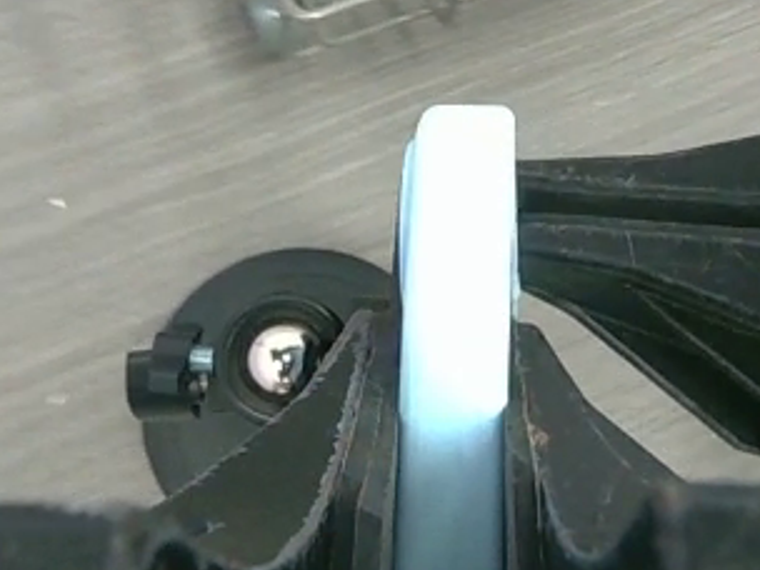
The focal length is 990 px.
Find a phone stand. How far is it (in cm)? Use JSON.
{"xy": [263, 356], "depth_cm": 34.6}
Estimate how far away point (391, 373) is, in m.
0.115
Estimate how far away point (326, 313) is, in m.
0.354
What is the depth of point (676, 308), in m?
0.180
